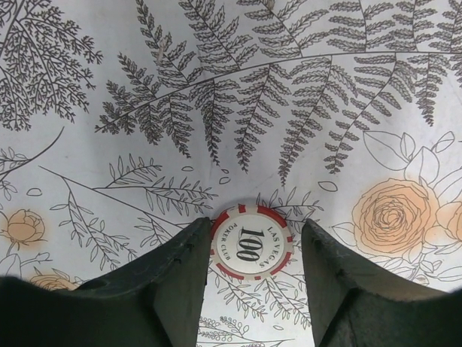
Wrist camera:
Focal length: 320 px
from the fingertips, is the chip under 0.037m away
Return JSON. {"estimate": true}
